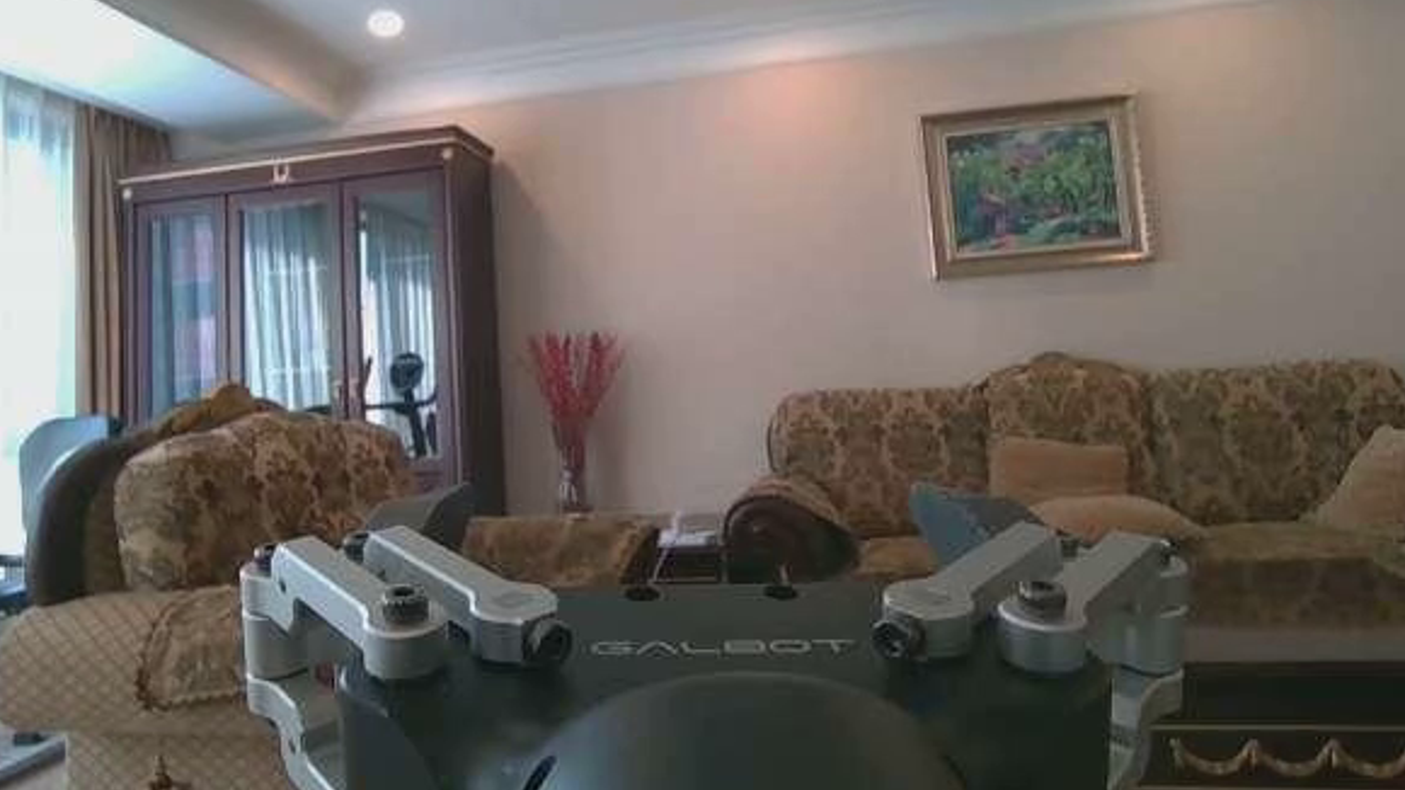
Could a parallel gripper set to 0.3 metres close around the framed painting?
no
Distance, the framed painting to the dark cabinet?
~2.84 metres
